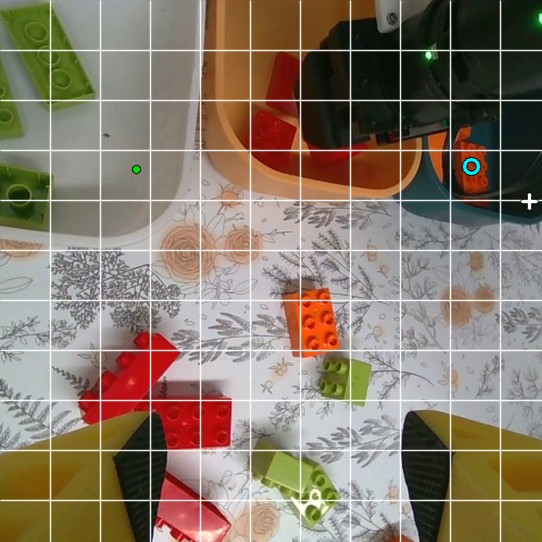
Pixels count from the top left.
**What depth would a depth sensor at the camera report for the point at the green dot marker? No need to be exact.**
12 in

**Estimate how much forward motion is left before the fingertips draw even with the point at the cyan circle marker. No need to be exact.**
14 in

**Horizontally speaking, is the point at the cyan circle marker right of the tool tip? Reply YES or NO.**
YES

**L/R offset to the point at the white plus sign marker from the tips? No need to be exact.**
right by 9 in

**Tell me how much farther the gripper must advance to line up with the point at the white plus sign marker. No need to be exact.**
13 in

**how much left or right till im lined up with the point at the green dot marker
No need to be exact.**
left by 4 in

